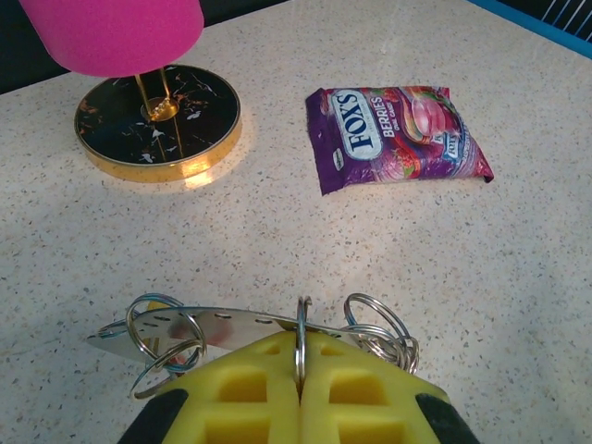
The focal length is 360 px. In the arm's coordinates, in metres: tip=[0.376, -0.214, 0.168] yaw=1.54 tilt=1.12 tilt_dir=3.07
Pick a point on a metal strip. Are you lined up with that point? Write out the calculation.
Metal strip: at (213, 326)
Where the gripper would land if lowered straight down: (281, 432)
Gap right in the image ≈ -0.027 m
Gap up in the image ≈ 0.012 m
Image right, in the arm's axes = (cos(yaw), sin(yaw)) = (cos(1.54), sin(1.54)) = (0.031, 1.000)
Image up, in the arm's axes = (-sin(yaw), cos(yaw)) = (-1.000, 0.031)
Move = gap right × image right + gap up × image up = -0.027 × (0.031, 1.000) + 0.012 × (-1.000, 0.031) = (-0.013, -0.027) m
New position = tip + move = (0.376, -0.214) + (-0.013, -0.027) = (0.363, -0.241) m
Length of the move = √((-0.013)² + (-0.027)²) = 0.030 m
Lined up (within 0.02 m)? 0.030 ≥ 0.02, so no
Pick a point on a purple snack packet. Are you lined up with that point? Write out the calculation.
Purple snack packet: at (394, 135)
Where the gripper would land if lowered straight down: (281, 432)
Gap right in the image ≈ 0.095 m
Gap up in the image ≈ 0.239 m
Image right, in the arm's axes = (cos(yaw), sin(yaw)) = (cos(1.54), sin(1.54)) = (0.031, 1.000)
Image up, in the arm's axes = (-sin(yaw), cos(yaw)) = (-1.000, 0.031)
Move = gap right × image right + gap up × image up = 0.095 × (0.031, 1.000) + 0.239 × (-1.000, 0.031) = (-0.236, 0.102) m
New position = tip + move = (0.376, -0.214) + (-0.236, 0.102) = (0.140, -0.112) m
Length of the move = √((-0.236)² + 0.102²) = 0.257 m
Lined up (within 0.02 m)? 0.257 ≥ 0.02, so no
